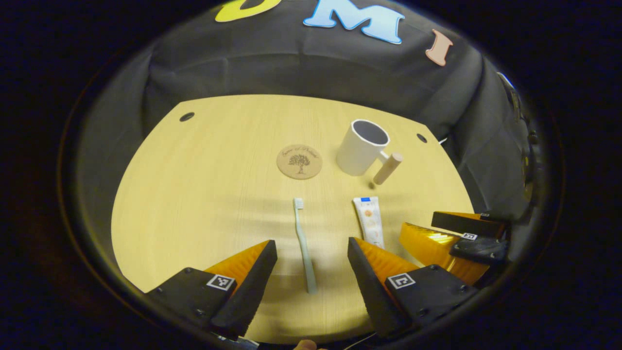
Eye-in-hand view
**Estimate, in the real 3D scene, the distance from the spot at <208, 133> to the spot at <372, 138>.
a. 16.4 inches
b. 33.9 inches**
a. 16.4 inches

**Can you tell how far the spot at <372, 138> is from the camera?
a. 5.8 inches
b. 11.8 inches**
b. 11.8 inches

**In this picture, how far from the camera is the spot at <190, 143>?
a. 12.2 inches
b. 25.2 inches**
a. 12.2 inches

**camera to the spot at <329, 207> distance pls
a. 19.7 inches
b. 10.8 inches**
b. 10.8 inches

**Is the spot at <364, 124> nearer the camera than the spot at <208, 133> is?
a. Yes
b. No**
a. Yes

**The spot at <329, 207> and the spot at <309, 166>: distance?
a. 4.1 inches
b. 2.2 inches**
a. 4.1 inches

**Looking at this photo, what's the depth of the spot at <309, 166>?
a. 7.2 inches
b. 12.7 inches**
b. 12.7 inches

